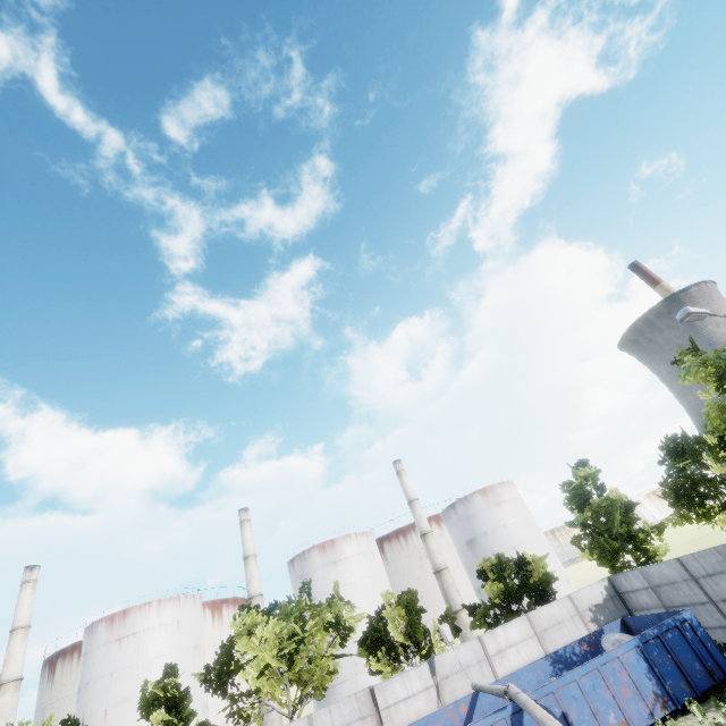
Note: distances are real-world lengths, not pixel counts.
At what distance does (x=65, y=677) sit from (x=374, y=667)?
85.5 m

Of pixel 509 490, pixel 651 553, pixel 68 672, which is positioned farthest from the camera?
pixel 68 672

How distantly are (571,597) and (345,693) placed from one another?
3289 cm

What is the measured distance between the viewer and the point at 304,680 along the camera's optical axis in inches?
803

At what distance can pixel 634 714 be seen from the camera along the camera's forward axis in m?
12.4

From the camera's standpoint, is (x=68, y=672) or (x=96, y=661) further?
(x=68, y=672)

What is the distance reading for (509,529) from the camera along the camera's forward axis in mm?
51562

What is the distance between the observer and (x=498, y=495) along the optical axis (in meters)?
54.6

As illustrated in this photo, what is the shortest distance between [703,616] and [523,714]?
36.7ft

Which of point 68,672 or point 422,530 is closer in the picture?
point 422,530

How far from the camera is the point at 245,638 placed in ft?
66.6

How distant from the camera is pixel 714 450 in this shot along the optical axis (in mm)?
18297

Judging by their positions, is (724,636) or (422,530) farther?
(422,530)

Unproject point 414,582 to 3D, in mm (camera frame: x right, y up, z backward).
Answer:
(11366, -48337, -79938)

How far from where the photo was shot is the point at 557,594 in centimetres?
4688

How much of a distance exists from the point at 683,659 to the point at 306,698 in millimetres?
18713

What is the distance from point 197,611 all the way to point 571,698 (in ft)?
162

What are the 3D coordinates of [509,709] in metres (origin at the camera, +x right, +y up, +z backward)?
(4.95, -11.68, -12.23)

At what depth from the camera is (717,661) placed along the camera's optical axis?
13508 mm

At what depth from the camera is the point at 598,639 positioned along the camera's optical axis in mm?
17250

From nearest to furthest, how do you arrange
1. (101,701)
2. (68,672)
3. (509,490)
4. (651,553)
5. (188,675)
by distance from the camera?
(651,553), (101,701), (188,675), (509,490), (68,672)

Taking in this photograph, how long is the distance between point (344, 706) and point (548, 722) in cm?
1060

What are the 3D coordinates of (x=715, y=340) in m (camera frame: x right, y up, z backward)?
(77.32, 4.86, -79.69)
